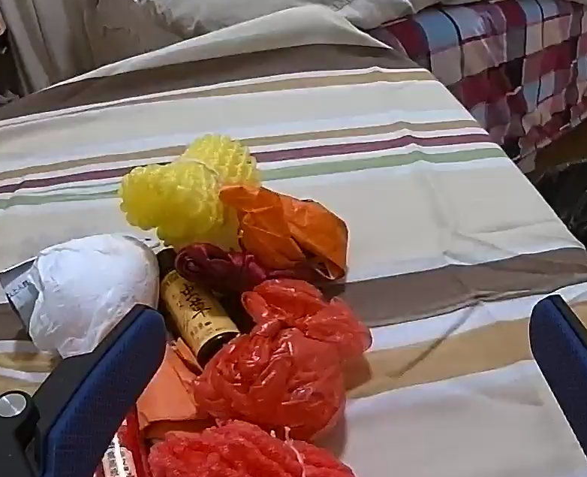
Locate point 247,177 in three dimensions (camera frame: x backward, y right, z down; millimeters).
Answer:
(-239, -24, -31)

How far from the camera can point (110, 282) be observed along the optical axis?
0.622ft

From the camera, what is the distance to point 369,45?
1.349 feet

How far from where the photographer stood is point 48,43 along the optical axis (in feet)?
5.41

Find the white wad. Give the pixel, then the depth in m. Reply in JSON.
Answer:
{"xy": [90, 297], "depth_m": 0.182}

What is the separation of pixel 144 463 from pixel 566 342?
154 millimetres

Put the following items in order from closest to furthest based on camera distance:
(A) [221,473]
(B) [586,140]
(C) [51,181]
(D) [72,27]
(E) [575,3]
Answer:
1. (A) [221,473]
2. (C) [51,181]
3. (E) [575,3]
4. (B) [586,140]
5. (D) [72,27]

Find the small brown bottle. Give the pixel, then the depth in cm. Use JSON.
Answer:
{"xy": [194, 312], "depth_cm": 20.1}

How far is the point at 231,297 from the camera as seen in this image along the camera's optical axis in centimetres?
21.1

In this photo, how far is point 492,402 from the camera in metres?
0.17

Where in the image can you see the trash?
(225, 335)

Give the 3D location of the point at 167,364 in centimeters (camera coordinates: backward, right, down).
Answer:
(-18.7, -5.4, 5.4)

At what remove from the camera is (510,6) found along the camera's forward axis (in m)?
0.64

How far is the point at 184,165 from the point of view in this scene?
0.21 m

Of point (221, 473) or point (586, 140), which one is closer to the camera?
point (221, 473)

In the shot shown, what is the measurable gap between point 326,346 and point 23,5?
198.6 centimetres

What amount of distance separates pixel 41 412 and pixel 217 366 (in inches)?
3.56

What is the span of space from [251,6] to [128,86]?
0.641 ft

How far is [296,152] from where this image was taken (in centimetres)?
31.9

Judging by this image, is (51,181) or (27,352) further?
(51,181)
